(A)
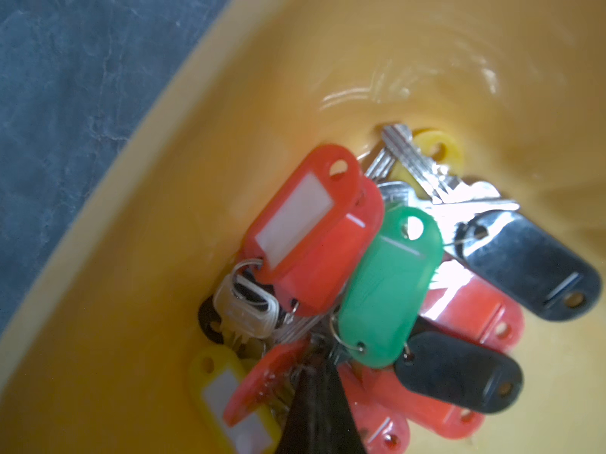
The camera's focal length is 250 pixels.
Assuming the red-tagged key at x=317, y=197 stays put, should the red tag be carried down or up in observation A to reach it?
Up
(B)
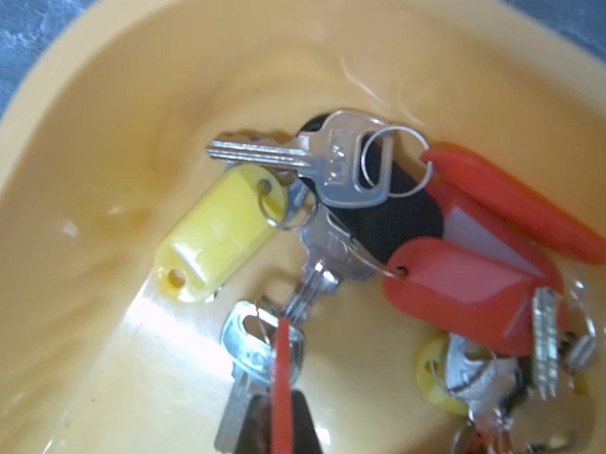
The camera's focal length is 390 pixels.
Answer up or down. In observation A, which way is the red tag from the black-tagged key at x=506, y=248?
Down
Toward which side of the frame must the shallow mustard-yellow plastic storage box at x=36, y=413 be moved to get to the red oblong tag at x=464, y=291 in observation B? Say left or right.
Right
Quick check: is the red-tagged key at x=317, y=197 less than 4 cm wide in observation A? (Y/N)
Y
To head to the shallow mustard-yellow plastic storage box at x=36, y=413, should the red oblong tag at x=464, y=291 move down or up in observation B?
Down
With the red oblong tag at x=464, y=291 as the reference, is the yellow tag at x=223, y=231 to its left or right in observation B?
Left
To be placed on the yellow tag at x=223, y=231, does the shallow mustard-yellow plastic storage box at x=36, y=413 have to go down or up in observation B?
Up
